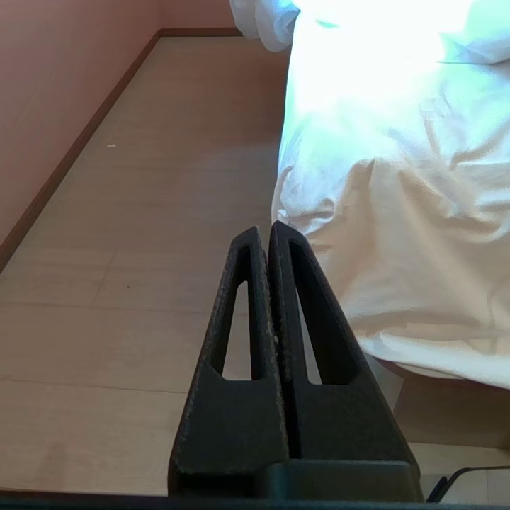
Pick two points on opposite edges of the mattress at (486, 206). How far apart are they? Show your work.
Physical size ≈ 32.9 cm
Edge pixels: (466, 378), (504, 63)
Size in pixels = sqrt((504 - 466)^2 + (378 - 63)^2) = 317 px
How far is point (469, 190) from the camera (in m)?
0.421
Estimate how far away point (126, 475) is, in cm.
73.4
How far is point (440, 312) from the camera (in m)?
0.479
